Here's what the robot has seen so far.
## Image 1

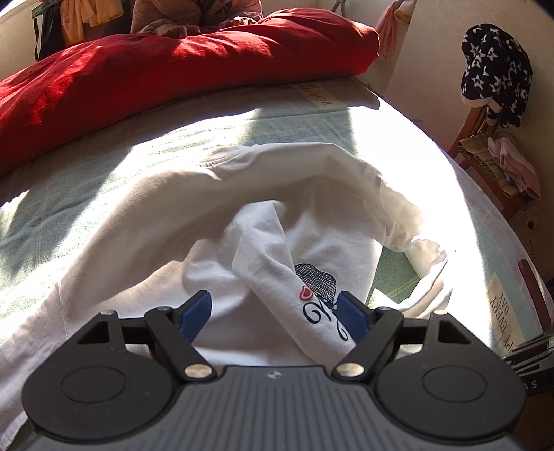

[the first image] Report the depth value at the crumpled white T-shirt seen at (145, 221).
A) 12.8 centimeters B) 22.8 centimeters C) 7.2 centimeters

B) 22.8 centimeters

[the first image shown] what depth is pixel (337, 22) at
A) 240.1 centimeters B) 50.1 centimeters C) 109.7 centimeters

B) 50.1 centimeters

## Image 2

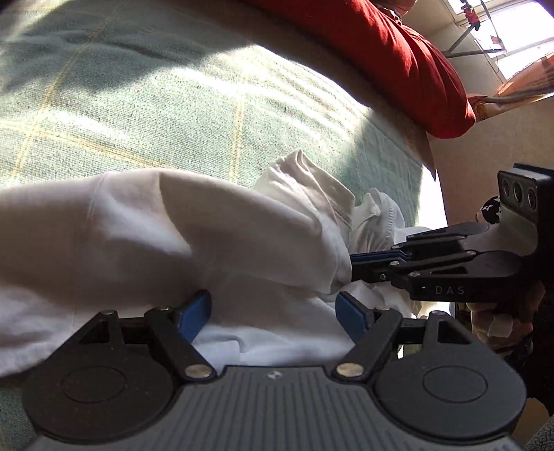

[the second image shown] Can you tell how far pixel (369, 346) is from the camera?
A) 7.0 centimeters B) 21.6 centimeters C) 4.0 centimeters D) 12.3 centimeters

A) 7.0 centimeters

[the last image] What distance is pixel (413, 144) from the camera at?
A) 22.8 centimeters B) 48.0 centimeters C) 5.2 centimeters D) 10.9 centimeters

B) 48.0 centimeters

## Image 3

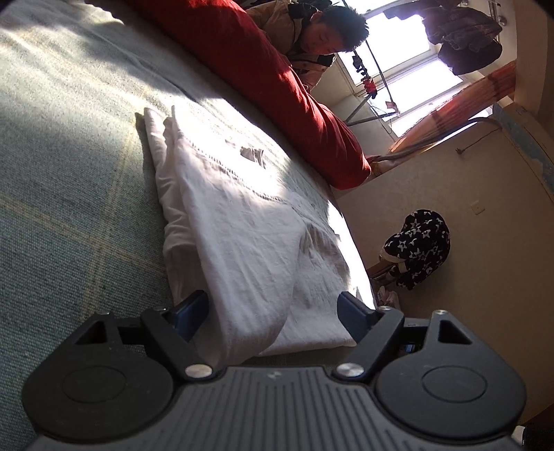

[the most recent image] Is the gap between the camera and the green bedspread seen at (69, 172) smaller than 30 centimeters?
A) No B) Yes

B) Yes

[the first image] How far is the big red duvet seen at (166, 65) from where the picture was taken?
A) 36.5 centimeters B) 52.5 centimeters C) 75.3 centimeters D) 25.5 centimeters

A) 36.5 centimeters

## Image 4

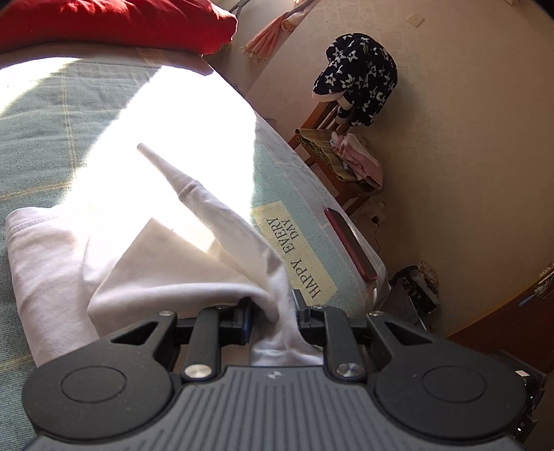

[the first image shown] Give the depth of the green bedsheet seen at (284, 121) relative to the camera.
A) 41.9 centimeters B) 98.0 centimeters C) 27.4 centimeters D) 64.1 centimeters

A) 41.9 centimeters

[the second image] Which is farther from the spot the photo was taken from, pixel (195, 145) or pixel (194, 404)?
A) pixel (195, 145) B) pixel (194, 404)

A) pixel (195, 145)

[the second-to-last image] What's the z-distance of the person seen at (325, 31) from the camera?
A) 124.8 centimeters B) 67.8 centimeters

B) 67.8 centimeters

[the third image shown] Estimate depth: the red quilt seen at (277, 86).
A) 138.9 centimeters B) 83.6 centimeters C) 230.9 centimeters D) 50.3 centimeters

D) 50.3 centimeters

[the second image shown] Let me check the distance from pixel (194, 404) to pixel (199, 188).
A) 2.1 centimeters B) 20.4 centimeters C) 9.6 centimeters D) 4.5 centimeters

C) 9.6 centimeters

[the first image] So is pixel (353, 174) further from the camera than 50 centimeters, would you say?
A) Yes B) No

B) No

